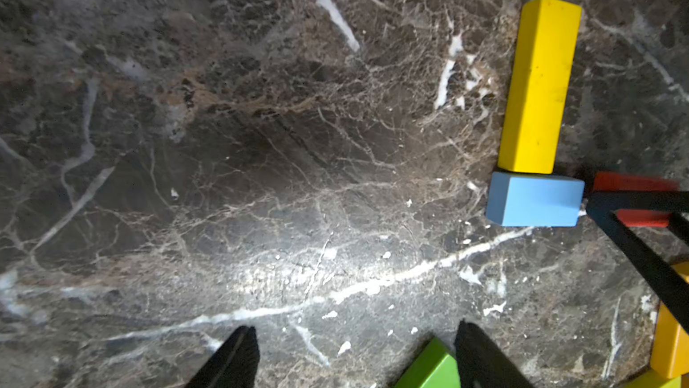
The light blue block at x=527, y=200 width? Roughly is fine. Write numbers in words.
one inch
Depth reading at the light blue block at x=527, y=200? Roughly is fine. Write numbers in words.
seven inches
